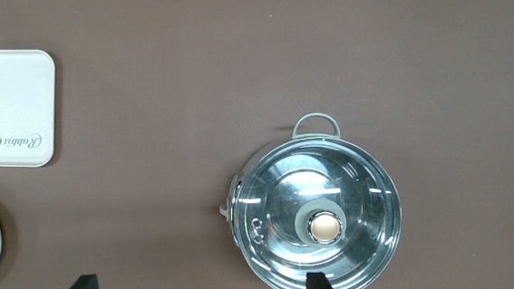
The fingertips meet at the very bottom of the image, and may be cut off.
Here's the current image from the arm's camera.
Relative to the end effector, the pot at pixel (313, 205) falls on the right.
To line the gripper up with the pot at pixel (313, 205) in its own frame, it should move 13.3 cm right and 5.0 cm down.
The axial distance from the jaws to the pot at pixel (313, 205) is 31.2 cm.
